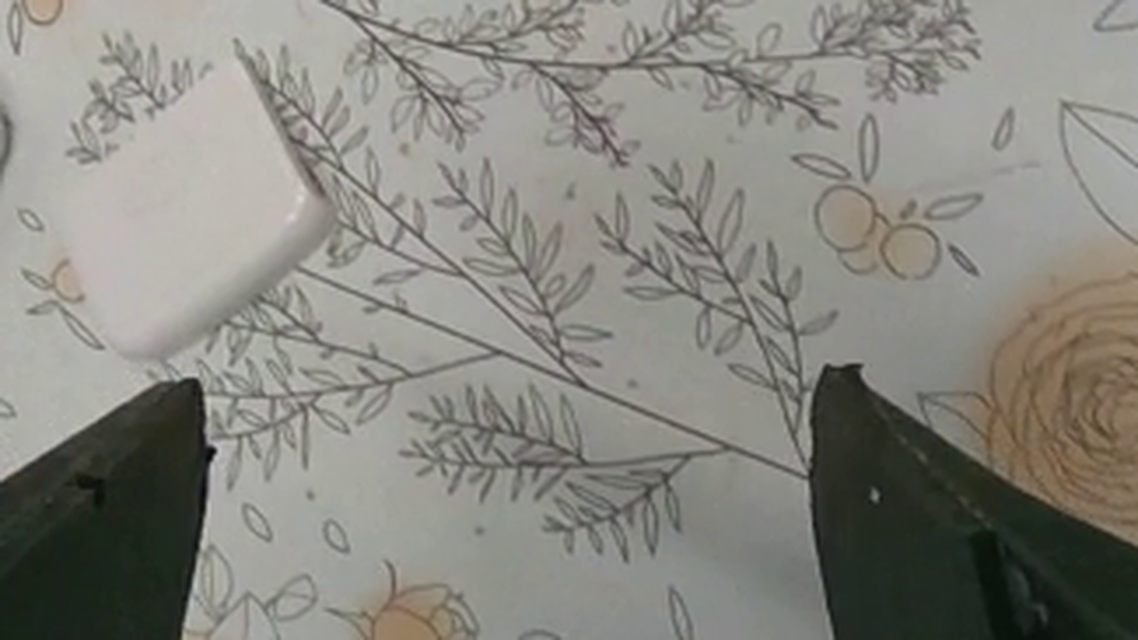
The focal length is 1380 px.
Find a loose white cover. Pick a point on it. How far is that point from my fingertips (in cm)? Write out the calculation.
Where the fingertips would meet: at (506, 416), depth ≈ 14.9 cm
Loose white cover: at (197, 215), depth ≈ 23.7 cm
Ahead = object depth - fingertip depth = 23.7 - 14.9 = 8.8 cm
Right of the fingertips ≈ -5.4 cm
Down from the fingertips ≈ -2.3 cm
Total distance = sqrt(ahead^2 + right^2 + down^2) = sqrt(8.8^2 + (-5.4)^2 + (-2.3)^2) = 10.6 cm
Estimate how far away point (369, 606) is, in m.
0.233
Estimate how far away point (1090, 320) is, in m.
0.192
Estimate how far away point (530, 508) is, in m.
0.222
